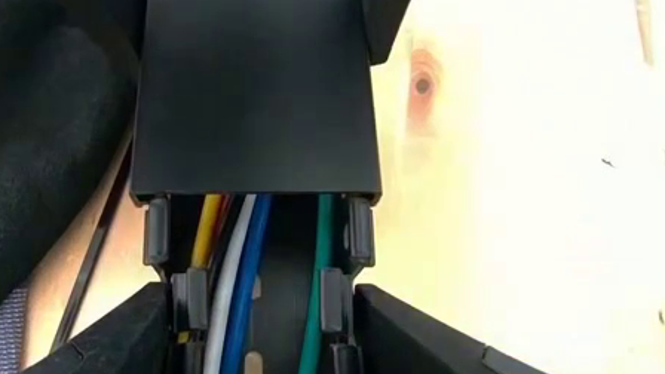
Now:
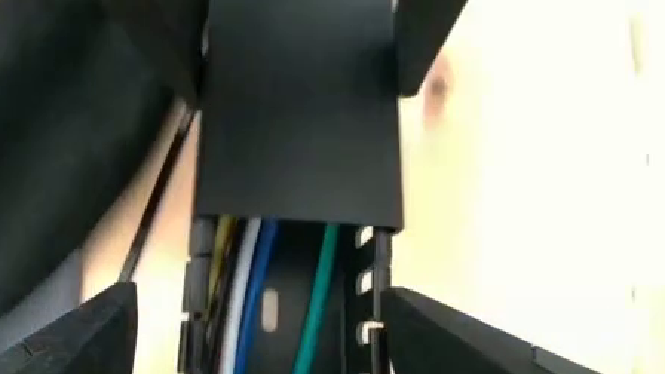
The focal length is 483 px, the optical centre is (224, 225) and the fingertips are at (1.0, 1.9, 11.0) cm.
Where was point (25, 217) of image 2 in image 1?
out of view
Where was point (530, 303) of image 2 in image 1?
[541, 324]
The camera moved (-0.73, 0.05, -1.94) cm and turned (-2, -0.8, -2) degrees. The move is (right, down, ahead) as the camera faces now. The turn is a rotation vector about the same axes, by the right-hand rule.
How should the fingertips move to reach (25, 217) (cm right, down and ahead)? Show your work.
Same point in image 1: out of view, so can't triangulate
Depth by eye ≈ 15.5 cm
Right of the camera = (x - centre x) * depth / focal length = (25 - 224) * 15.5 / 483 = -6.4 cm
Down from the camera = (y - centre y) * depth / focal length = (217 - 225) * 15.5 / 483 = -0.3 cm
From the fingertips = (right, down, depth) - fingertips = (-6.4, -0.3, 15.5) - (1.0, 1.9, 11.0) = (-7.4, -2.2, 4.5) cm
Would closing now pinch that exact spot? no
